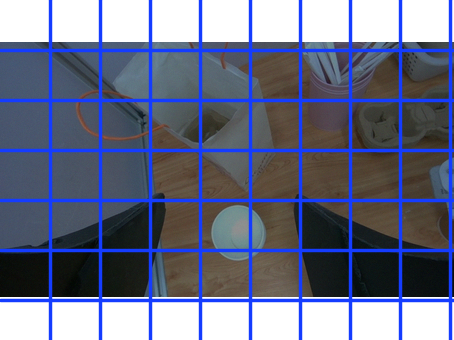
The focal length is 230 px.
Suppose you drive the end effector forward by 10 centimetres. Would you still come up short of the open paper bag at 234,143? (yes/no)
Yes.
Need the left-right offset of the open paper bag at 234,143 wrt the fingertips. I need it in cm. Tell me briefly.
Probably 0.6 centimetres right.
